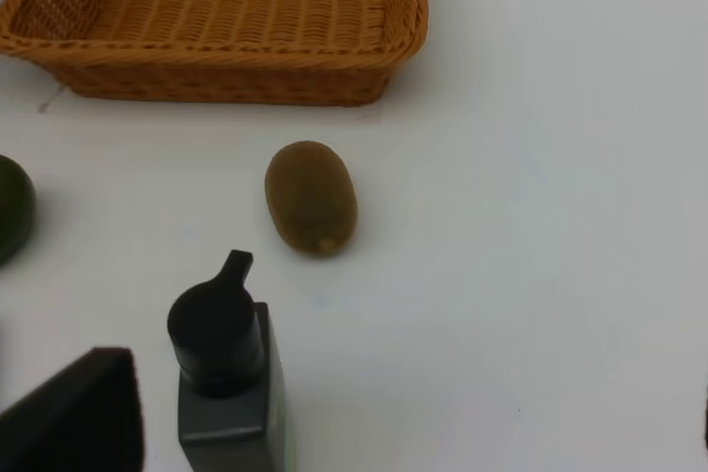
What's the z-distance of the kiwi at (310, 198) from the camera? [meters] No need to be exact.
0.44 m.
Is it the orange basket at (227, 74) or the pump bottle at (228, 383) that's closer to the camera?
The pump bottle.
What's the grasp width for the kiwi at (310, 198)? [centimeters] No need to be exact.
5 cm.
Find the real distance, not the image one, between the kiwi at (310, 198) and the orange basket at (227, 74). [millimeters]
133 mm.
